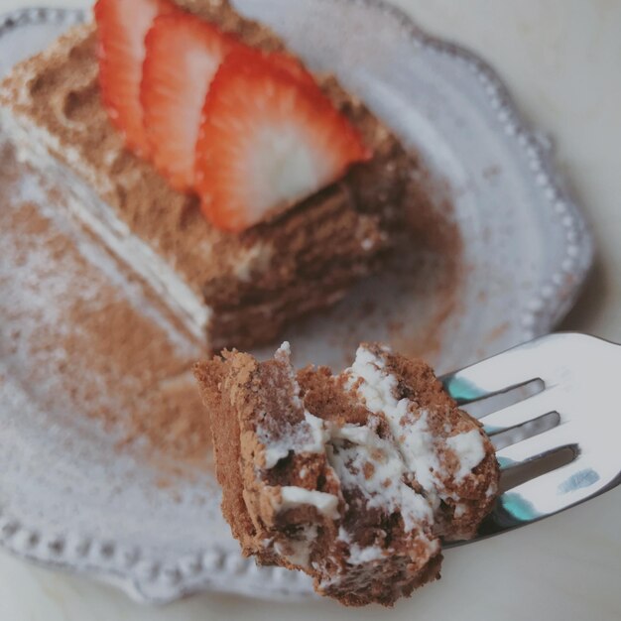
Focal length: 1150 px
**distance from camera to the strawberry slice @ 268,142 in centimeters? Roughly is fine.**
20 cm

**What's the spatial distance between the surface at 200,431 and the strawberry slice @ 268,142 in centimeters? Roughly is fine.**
5 cm

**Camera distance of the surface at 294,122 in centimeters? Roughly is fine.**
20 cm

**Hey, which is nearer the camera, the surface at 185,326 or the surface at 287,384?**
The surface at 287,384

